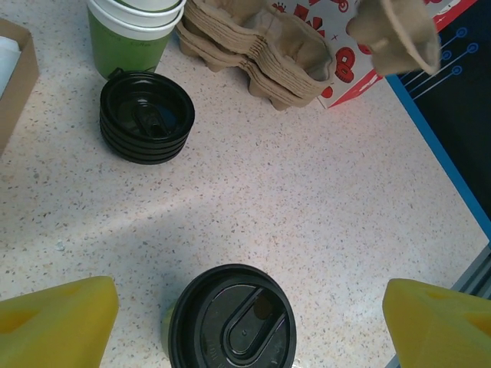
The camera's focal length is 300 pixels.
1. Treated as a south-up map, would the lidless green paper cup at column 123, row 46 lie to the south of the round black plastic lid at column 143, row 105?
yes
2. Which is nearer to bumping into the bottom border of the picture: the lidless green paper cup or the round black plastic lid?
the round black plastic lid
